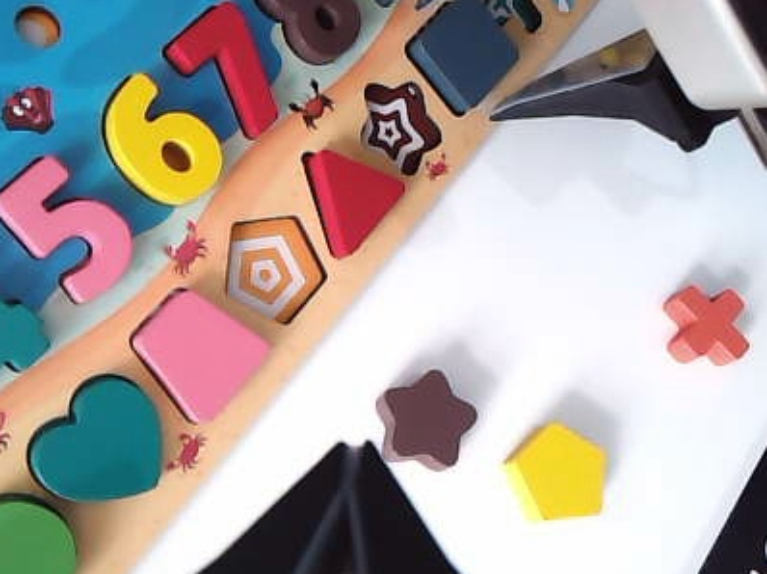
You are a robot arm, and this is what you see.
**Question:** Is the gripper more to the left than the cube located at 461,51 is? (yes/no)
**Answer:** yes

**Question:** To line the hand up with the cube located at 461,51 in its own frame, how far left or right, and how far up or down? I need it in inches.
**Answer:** 0.8 in to the right and 1.1 in up

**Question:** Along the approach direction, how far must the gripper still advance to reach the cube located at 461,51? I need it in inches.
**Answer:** ~9.0 in

